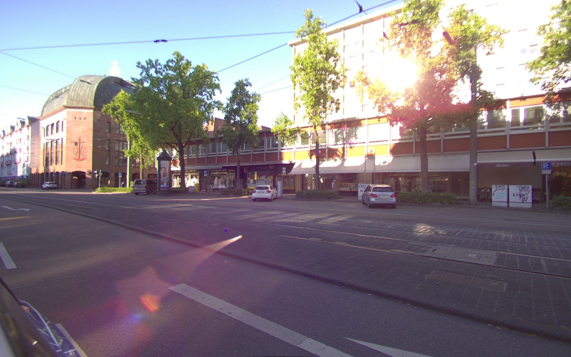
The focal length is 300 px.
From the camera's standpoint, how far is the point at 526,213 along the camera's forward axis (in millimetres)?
15945

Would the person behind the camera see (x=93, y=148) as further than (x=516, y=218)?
Yes

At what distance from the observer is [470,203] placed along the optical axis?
20703mm

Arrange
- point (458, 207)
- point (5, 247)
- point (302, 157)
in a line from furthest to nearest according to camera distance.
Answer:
point (302, 157), point (458, 207), point (5, 247)

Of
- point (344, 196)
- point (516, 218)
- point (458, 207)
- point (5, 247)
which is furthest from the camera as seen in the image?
point (344, 196)

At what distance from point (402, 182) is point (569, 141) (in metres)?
12.6

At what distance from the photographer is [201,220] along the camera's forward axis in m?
10.4

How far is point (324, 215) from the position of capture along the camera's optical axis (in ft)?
40.9

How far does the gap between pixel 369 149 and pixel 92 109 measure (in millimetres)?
57770

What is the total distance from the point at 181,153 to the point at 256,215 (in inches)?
1243

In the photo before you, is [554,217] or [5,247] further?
[554,217]

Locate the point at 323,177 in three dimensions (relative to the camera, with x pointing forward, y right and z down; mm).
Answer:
(35141, 4977, -50)

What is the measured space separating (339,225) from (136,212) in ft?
29.9

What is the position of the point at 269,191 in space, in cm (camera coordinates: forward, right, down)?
(2590, -98, 121)

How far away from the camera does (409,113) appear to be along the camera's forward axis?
2043 cm

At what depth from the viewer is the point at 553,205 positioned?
18104 mm

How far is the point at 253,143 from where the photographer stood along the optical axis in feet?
111

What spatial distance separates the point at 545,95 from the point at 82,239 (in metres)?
28.6

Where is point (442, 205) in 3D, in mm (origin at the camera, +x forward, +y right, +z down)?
(20096, 10943, 1865)

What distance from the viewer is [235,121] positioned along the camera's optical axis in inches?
1359

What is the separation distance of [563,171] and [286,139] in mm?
24635

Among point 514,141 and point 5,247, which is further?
point 514,141

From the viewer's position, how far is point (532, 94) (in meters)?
21.8
